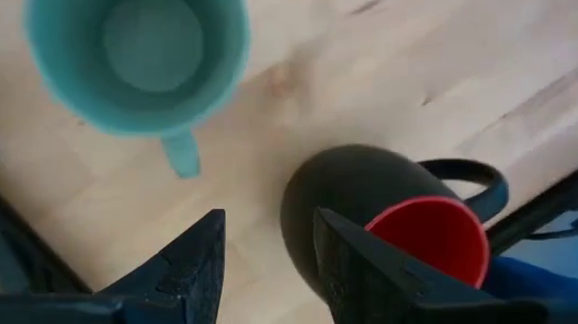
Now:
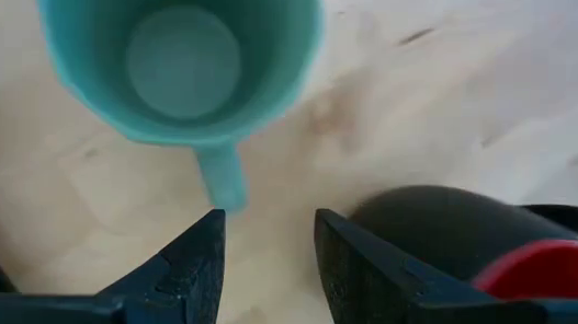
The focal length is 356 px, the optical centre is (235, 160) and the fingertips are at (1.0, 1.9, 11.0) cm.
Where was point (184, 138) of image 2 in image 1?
[149, 131]
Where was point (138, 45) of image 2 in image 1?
[114, 28]
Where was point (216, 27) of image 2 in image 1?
[182, 7]
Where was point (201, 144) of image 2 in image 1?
[163, 135]
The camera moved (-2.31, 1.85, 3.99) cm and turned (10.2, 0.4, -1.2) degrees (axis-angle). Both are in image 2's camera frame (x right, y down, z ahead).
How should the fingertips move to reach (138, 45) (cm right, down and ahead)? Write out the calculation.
Match in image 1: (114, 28)
Lens distortion: small
With the camera's turn undone = (114, 28) rotated by (-10.2, -0.4, 1.2) degrees = (119, 94)
Disparity in y = 94 − 45 = 49 px
Pixels from centre = 94 − 160 = -66 px
Depth = (focal length × move down − pixels from centre × move ahead) / disparity = (356 × 1.85 − (-66) × 3.99) / 49 = (658.6 − (-263.34)) / 49 = 921.94 / 49 = 18.8 cm
Right of the camera = (x − centre x) × depth / focal length = (138 − 235) × 18.8 / 356 = -5.1 cm
Down from the camera = (y − centre y) × depth / focal length = (45 − 160) × 18.8 / 356 = -6.1 cm
Offset = (right, down, depth) − fingertips = (-5.1, -6.1, 18.8) − (1.0, 1.9, 11.0) = (-6.1, -8.0, 7.8) cm
Would closing now pinch that exact spot? no
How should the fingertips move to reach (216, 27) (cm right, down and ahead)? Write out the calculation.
Match in image 1: (182, 7)
Lens distortion: small
With the camera's turn undone = (182, 7) rotated by (-10.2, -0.4, 1.2) degrees = (185, 76)
Disparity in y = 76 − 27 = 49 px
Pixels from centre = 76 − 160 = -84 px
Depth = (focal length × move down − pixels from centre × move ahead) / disparity = (356 × 1.85 − (-84) × 3.99) / 49 = (658.6 − (-335.16)) / 49 = 993.76 / 49 = 20.3 cm
Right of the camera = (x − centre x) × depth / focal length = (216 − 235) × 20.3 / 356 = -1.1 cm
Down from the camera = (y − centre y) × depth / focal length = (27 − 160) × 20.3 / 356 = -7.6 cm
Offset = (right, down, depth) − fingertips = (-1.1, -7.6, 20.3) − (1.0, 1.9, 11.0) = (-2.1, -9.5, 9.3) cm
Would closing now pinch that exact spot? no
